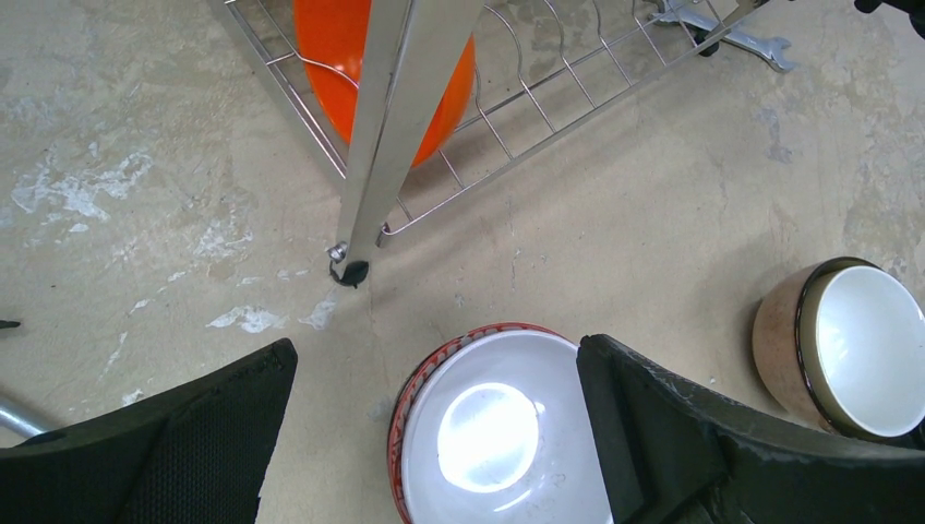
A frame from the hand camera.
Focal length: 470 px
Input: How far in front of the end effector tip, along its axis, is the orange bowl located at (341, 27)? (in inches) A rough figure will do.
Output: 7 inches or so.
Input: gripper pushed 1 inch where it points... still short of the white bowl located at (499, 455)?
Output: No
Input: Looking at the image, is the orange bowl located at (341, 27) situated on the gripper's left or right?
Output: Left, as far as I can tell.
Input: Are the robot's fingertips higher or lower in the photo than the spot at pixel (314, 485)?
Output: In the photo, the robot's fingertips appear higher than the spot at pixel (314, 485).
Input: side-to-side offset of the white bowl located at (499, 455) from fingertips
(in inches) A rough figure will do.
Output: I'd say 1 inch to the right.
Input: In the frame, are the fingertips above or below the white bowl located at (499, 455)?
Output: The fingertips appear above the white bowl located at (499, 455) in the frame.
